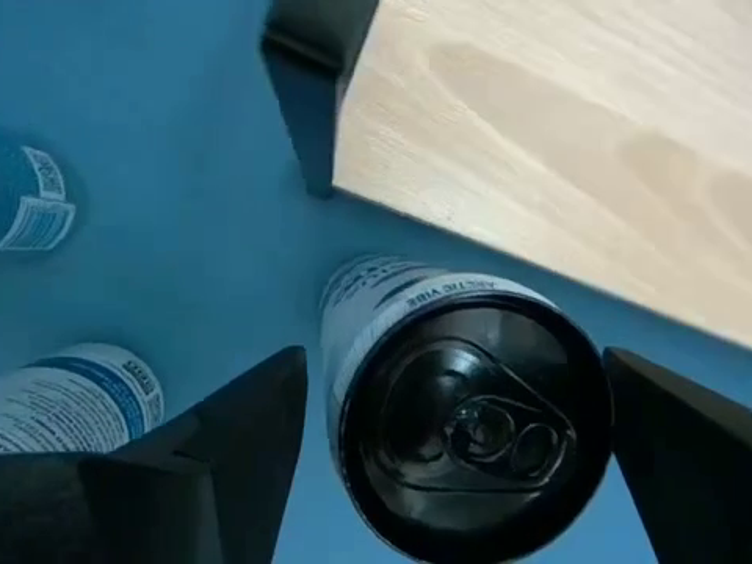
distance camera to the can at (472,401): 9.2 centimetres
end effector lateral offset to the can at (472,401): 0.1 centimetres to the right
